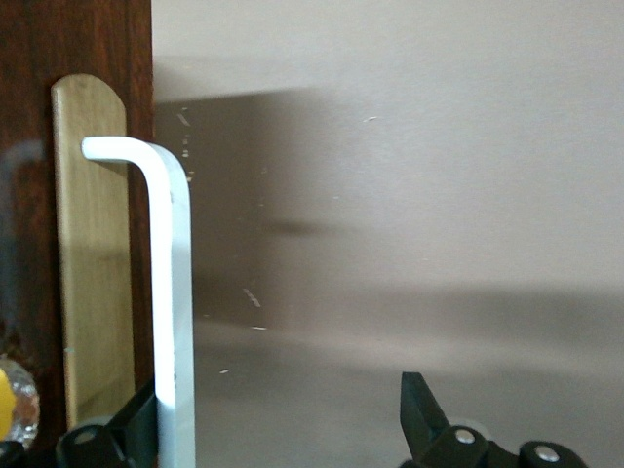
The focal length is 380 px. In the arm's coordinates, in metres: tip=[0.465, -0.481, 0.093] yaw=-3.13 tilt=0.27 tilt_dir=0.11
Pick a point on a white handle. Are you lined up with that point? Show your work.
White handle: at (168, 185)
Spot straight below the gripper: (339, 311)
Gap right in the image ≈ -0.019 m
Gap up in the image ≈ 0.083 m
Image right, in the arm's axes = (cos(yaw), sin(yaw)) = (cos(-3.13), sin(-3.13)) = (-1.000, -0.012)
Image up, in the arm's axes = (-sin(yaw), cos(yaw)) = (0.012, -1.000)
Move = gap right × image right + gap up × image up = -0.019 × (-1.000, -0.012) + 0.083 × (0.012, -1.000) = (0.020, -0.083) m
Goal = tip + move = (0.465, -0.481) + (0.020, -0.083) = (0.485, -0.564) m
Length of the move = √(0.020² + (-0.083)²) = 0.085 m
Lined up (within 0.02 m)? 0.085 ≥ 0.02, so no
